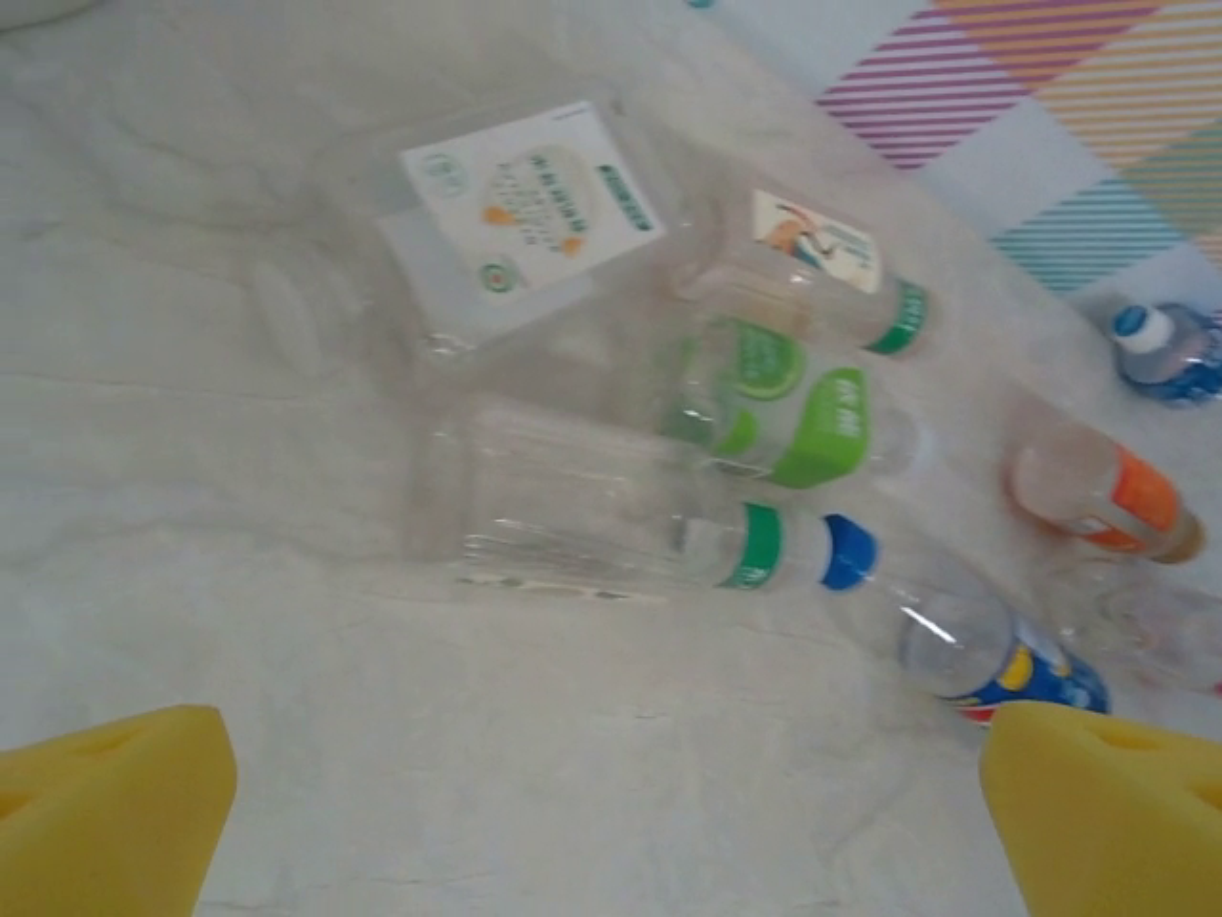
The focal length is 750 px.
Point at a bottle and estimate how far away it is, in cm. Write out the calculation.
Pixel: (1169, 348)
Edges: (1166, 304), (1166, 404)
Apparent size = 404 - 304 = 100 px
Real size ≈ 7.3 cm
Distance from the camera = focal length × real size / apparent size = 750 × 7.3 / 100 = 54.8 cm
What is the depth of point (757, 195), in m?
0.314
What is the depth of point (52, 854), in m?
0.065
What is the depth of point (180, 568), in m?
0.229
